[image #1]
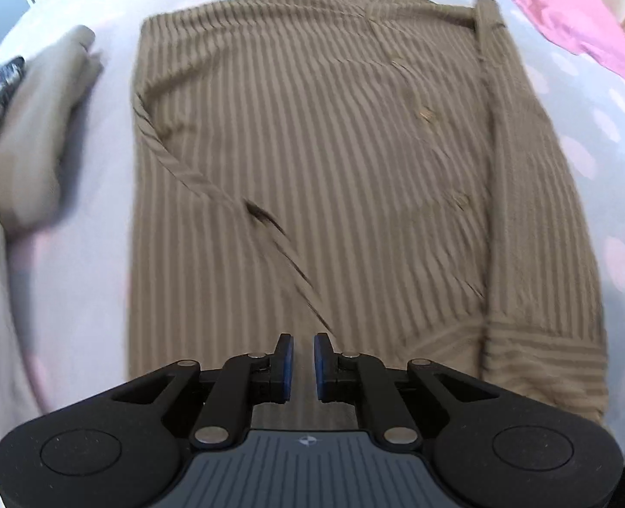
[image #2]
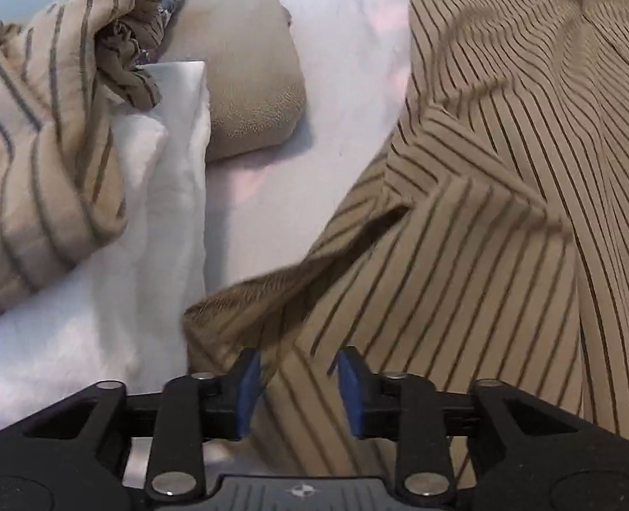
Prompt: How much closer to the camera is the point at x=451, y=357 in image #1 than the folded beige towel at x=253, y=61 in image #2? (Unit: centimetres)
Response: 9.7cm

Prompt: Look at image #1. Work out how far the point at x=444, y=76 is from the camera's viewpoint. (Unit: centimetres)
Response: 31.6cm

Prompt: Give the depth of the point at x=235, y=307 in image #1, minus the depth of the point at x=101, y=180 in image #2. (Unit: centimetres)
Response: 8.6cm

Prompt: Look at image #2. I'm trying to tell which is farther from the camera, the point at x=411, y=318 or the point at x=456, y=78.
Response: the point at x=456, y=78

